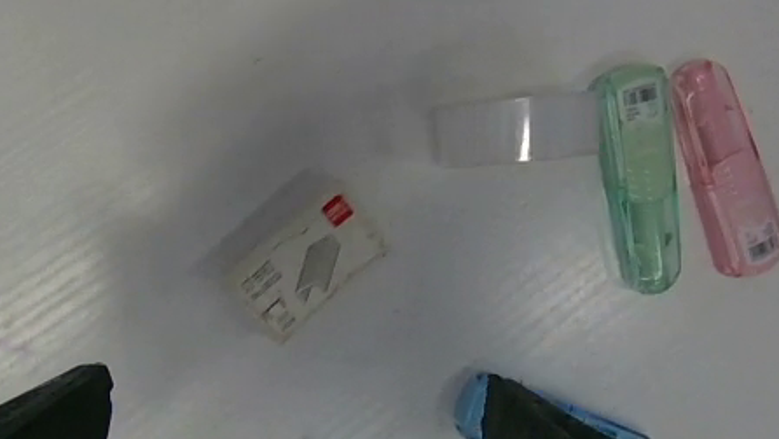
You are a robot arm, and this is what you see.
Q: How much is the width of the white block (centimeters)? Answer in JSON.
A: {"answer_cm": 2.8}
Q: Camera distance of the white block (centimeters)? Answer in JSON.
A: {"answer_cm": 23.0}
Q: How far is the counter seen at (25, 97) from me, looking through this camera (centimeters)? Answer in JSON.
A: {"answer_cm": 22.0}
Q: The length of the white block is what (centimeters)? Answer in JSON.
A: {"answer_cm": 5.0}
